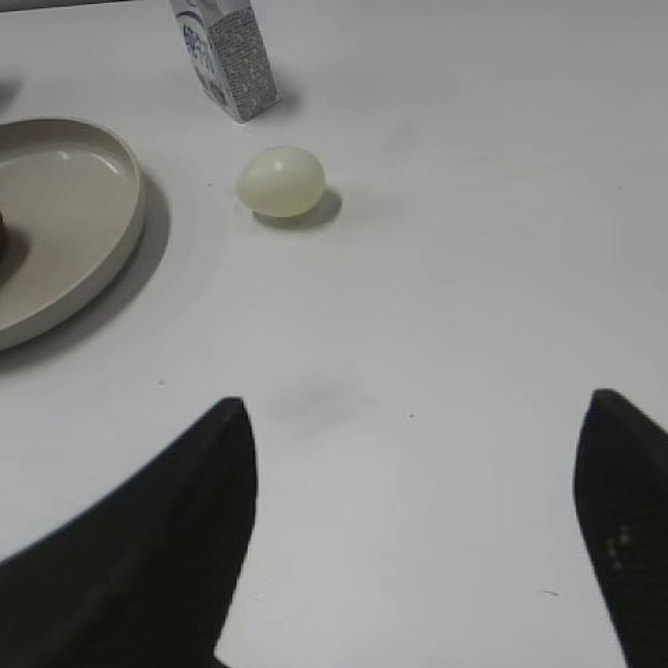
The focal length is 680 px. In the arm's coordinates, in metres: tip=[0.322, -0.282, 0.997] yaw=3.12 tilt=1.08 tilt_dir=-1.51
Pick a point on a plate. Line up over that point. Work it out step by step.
Plate: pixel (60, 183)
Spot straight below the gripper: (485, 653)
Error right in the image ≈ -0.254 m
Error up in the image ≈ 0.287 m
Image right, in the arm's axes = (cos(yaw), sin(yaw)) = (cos(3.12), sin(3.12)) = (-1.000, 0.022)
Image up, in the arm's axes = (-sin(yaw), cos(yaw)) = (-0.022, -1.000)
Move = error right × image right + error up × image up = -0.254 × (-1.000, 0.022) + 0.287 × (-0.022, -1.000) = (0.248, -0.293) m
Goal = tip + move = (0.322, -0.282) + (0.248, -0.293) = (0.570, -0.575) m
Distance to move = √(0.248² + (-0.293)²) = 0.384 m
Already lined up (within 0.02 m)? 0.384 ≥ 0.02, so no
